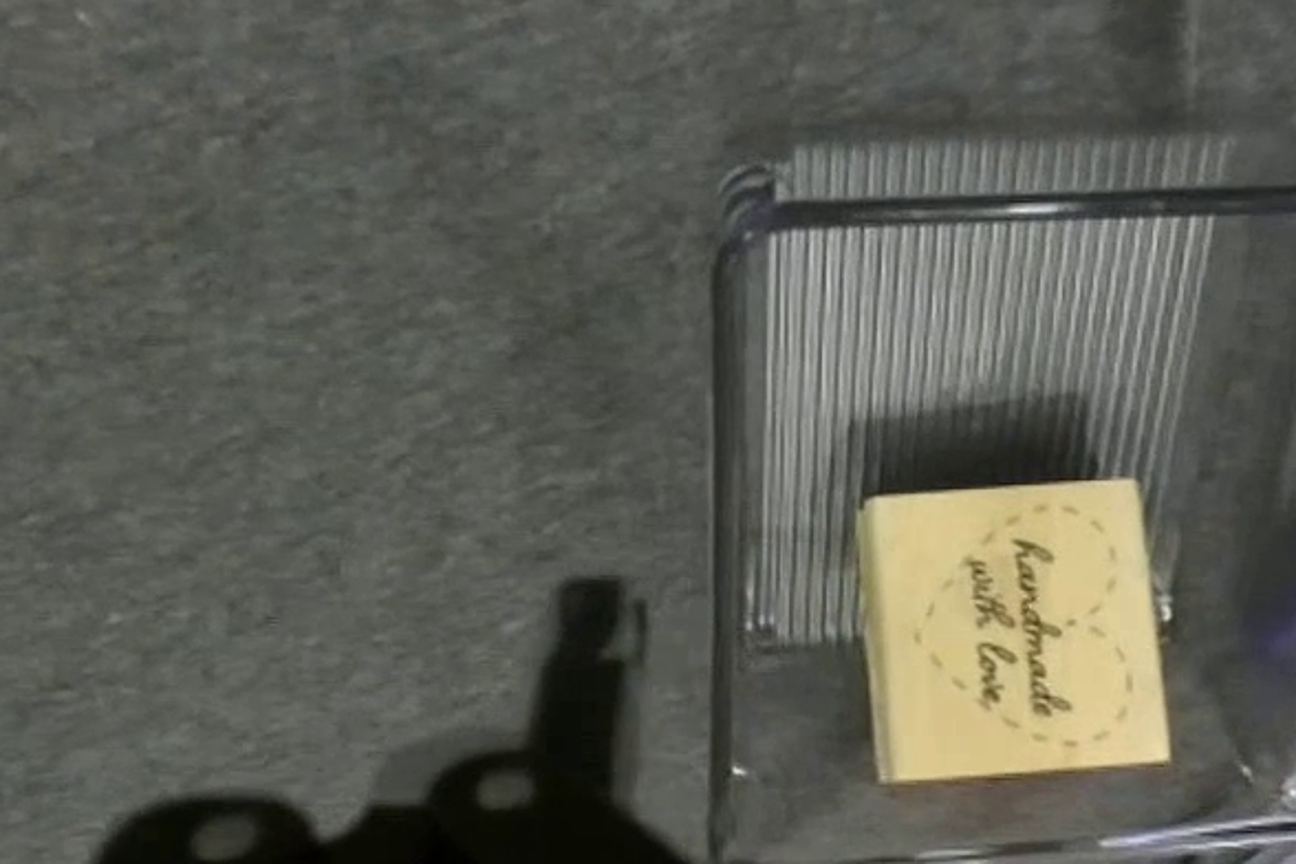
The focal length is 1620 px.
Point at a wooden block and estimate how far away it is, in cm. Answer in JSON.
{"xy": [1017, 631], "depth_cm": 29.6}
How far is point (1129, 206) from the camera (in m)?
0.285
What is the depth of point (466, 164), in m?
0.269
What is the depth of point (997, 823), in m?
0.361
